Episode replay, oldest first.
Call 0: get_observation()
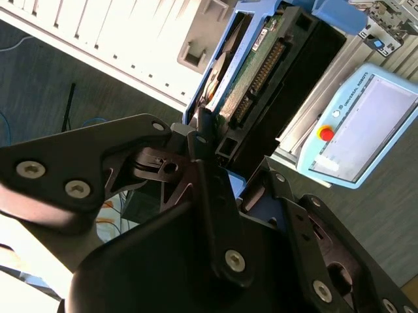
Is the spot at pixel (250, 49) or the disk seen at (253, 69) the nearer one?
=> the disk seen at (253, 69)
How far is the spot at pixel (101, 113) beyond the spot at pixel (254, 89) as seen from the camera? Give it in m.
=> 1.350 m
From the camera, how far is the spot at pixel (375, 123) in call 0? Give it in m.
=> 0.615 m
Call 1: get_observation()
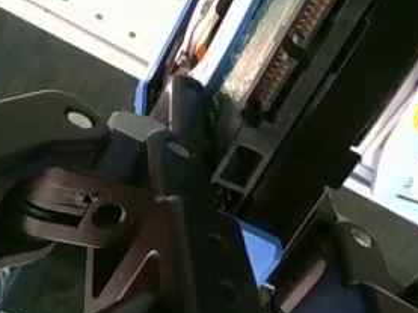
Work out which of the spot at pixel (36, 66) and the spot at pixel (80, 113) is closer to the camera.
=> the spot at pixel (80, 113)
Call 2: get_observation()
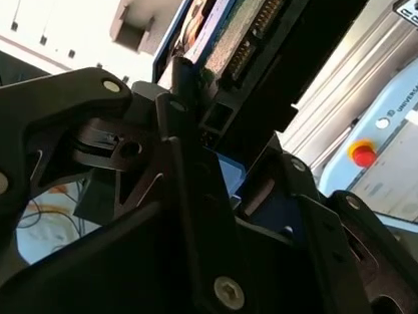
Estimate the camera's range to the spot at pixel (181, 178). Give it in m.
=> 0.087 m
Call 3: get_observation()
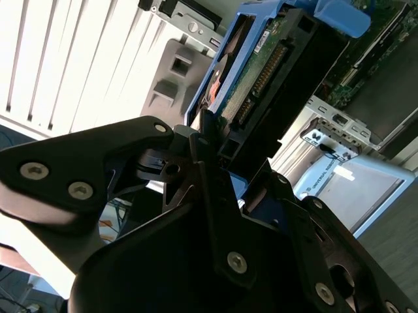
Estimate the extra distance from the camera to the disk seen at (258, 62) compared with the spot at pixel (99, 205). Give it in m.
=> 0.054 m
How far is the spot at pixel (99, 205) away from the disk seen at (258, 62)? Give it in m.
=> 0.095 m
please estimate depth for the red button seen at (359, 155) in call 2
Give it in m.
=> 0.548 m
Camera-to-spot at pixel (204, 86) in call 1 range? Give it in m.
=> 0.157 m
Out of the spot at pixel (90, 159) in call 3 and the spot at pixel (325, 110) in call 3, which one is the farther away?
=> the spot at pixel (325, 110) in call 3
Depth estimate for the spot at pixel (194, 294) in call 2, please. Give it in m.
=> 0.065 m
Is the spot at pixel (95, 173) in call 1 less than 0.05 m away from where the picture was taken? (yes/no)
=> no
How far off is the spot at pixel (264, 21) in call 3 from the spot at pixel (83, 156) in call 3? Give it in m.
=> 0.108 m
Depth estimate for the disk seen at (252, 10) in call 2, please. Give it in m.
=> 0.117 m
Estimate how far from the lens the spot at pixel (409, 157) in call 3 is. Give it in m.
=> 0.538 m
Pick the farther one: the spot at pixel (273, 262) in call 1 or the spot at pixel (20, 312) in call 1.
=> the spot at pixel (20, 312) in call 1
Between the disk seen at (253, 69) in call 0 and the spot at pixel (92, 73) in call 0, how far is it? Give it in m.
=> 1.443 m
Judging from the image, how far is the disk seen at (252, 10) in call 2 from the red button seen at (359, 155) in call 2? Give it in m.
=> 0.472 m
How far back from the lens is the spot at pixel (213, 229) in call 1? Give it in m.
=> 0.095 m
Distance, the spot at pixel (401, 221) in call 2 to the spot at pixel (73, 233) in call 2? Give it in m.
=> 1.505 m
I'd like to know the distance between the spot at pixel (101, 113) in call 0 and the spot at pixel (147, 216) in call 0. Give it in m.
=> 0.646 m
